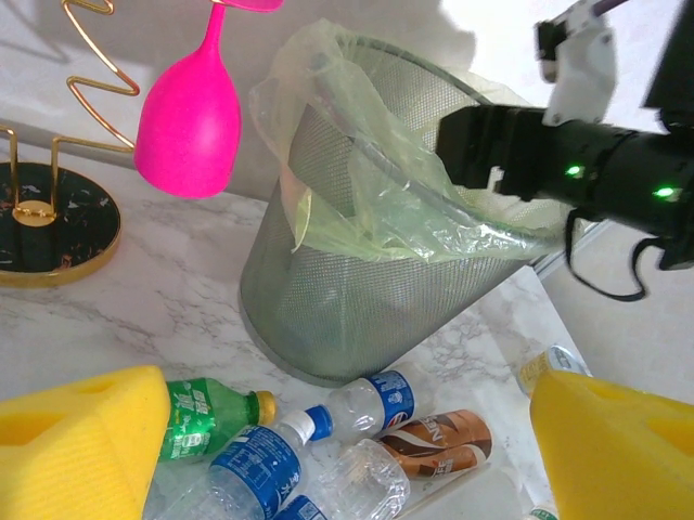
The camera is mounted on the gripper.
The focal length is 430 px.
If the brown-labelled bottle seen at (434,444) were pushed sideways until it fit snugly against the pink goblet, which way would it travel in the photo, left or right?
Left.
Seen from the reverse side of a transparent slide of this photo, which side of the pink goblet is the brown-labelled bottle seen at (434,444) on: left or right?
Left.
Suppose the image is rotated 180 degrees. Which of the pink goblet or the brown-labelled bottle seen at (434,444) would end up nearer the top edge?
The brown-labelled bottle.
